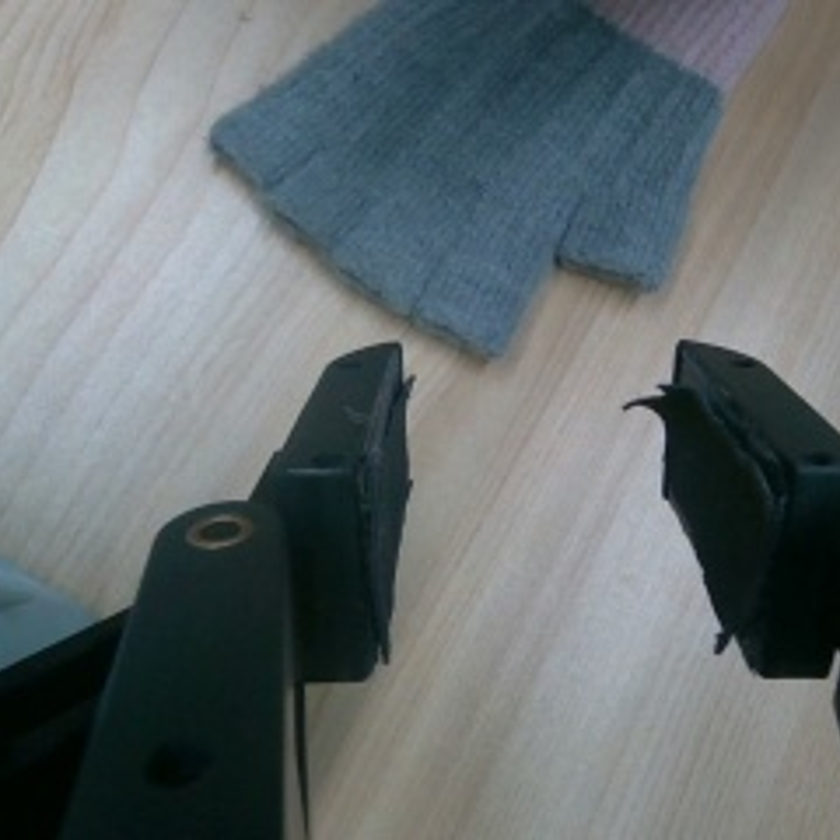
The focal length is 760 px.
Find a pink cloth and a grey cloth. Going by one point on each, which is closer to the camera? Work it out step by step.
Pink cloth: at (708, 50), depth ≈ 23.3 cm
Grey cloth: at (470, 148), depth ≈ 20.6 cm
Comparison: 20.6 < 23.3
Answer: grey cloth
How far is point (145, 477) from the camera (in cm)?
16.9
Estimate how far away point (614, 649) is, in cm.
17.8
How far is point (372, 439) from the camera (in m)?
0.089
